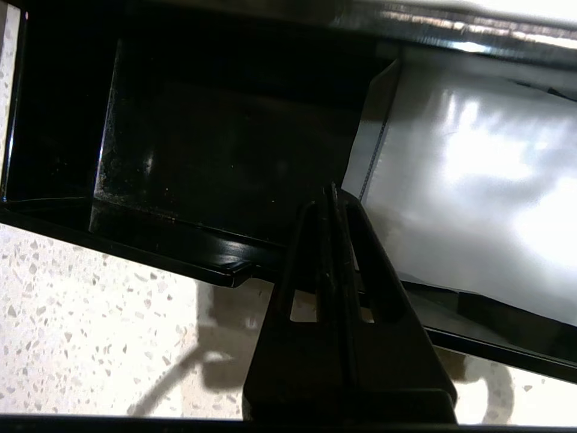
farther item, the spot at x=45, y=202 vs the spot at x=101, y=132: The spot at x=101, y=132
the spot at x=162, y=403 depth estimate: 0.173 m
the spot at x=429, y=221 to the spot at x=101, y=132 straight line: 0.135 m
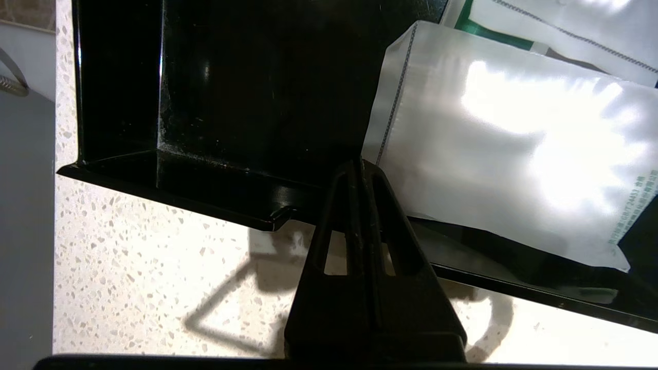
farther item, the spot at x=380, y=86 vs the spot at x=219, y=264: The spot at x=219, y=264
the spot at x=235, y=132 depth estimate: 0.157 m
the spot at x=380, y=66 to the spot at x=158, y=144 straight line: 0.112 m
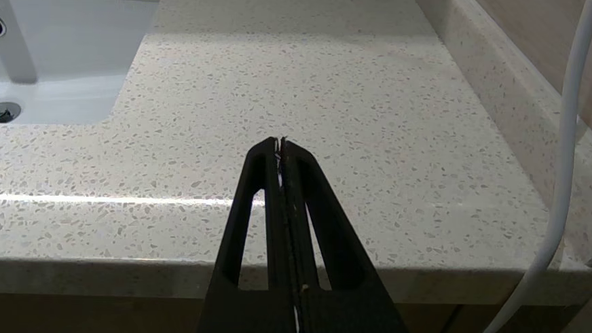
farther item, the spot at x=364, y=1 vs the spot at x=174, y=113: The spot at x=364, y=1
the spot at x=26, y=57 depth estimate: 0.579 m
the spot at x=261, y=65 to the spot at x=26, y=57 straight line: 0.398 m
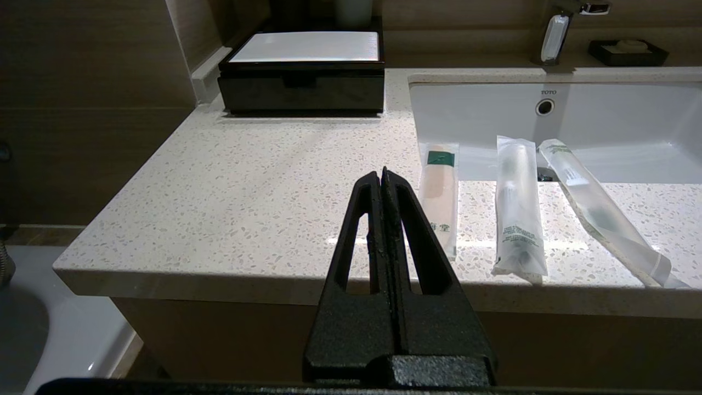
farther item, the spot at x=589, y=299 vs the spot at x=678, y=188: The spot at x=678, y=188
the spot at x=452, y=52 depth estimate: 0.665 m
the spot at x=589, y=299 to the spot at x=152, y=139 straight line: 0.614 m
